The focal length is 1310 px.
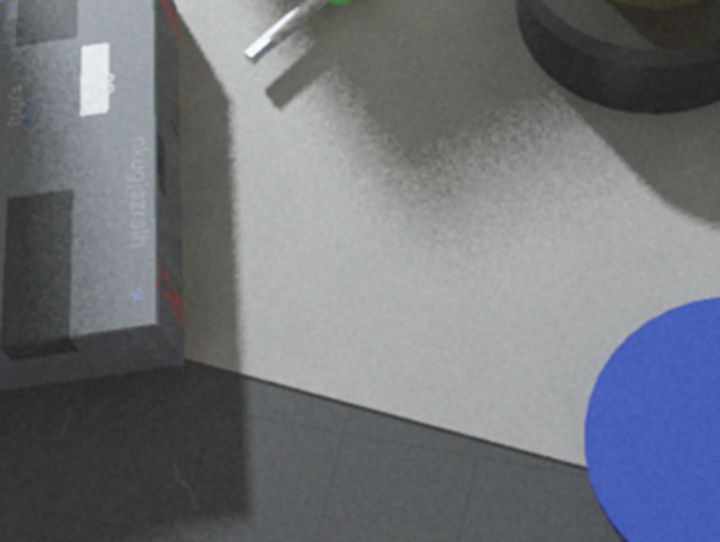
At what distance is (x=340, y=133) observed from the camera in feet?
1.56

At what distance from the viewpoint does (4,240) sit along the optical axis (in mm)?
436

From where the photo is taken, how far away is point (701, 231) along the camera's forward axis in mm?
433

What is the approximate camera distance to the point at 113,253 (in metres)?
0.43

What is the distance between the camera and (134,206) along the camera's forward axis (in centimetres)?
43.5

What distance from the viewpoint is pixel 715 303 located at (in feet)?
1.36

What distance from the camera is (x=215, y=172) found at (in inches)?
18.67

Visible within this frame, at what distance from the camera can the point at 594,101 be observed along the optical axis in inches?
18.03
